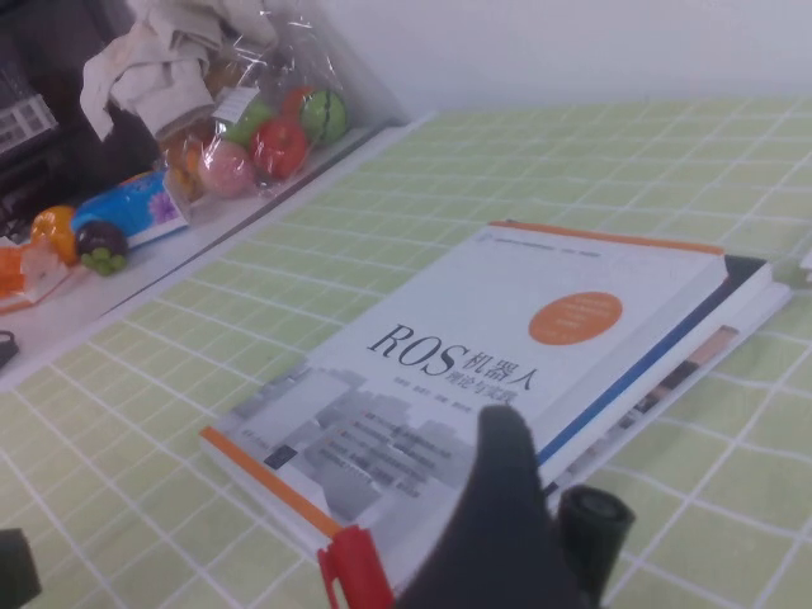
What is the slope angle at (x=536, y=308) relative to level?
Roughly 1°.

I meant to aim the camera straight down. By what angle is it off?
Roughly 64°.

